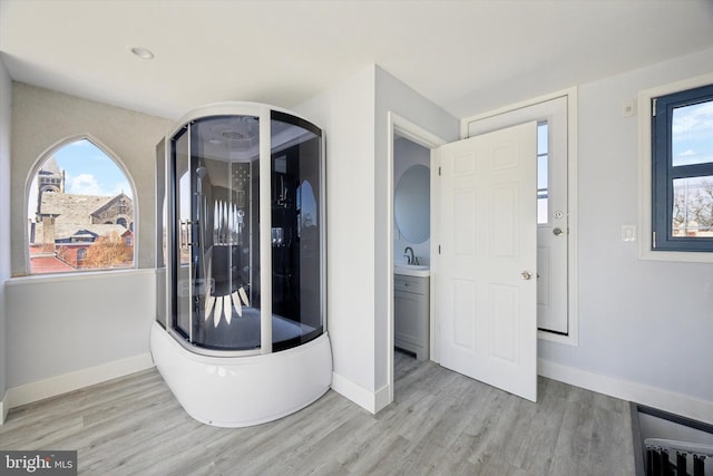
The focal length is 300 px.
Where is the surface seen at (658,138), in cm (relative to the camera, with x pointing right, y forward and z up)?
(210, 209, 69)

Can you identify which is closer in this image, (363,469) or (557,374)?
(363,469)

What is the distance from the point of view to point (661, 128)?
2084 millimetres

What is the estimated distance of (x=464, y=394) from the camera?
2322mm

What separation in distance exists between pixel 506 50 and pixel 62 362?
12.8ft

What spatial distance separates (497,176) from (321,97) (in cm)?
158

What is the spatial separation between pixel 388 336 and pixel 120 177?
2.72m

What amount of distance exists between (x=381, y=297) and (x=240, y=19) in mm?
1885

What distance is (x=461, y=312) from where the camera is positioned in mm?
2648

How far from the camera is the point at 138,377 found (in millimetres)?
2541

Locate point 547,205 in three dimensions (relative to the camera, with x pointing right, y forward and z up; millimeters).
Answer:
(1629, 2561, 275)

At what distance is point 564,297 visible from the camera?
8.13 ft

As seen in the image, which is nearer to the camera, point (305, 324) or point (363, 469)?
point (363, 469)

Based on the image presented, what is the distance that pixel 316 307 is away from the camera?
7.88 feet

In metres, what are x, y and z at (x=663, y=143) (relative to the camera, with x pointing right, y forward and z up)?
(2.12, 2.08, 0.65)

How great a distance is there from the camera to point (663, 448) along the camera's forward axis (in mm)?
1842

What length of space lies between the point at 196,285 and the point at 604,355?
3.14 meters

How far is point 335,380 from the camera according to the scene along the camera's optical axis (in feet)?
7.69

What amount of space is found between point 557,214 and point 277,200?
227 centimetres

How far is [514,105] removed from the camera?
2691mm

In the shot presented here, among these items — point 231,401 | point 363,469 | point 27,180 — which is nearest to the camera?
point 363,469

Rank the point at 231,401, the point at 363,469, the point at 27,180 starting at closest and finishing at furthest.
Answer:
the point at 363,469, the point at 231,401, the point at 27,180
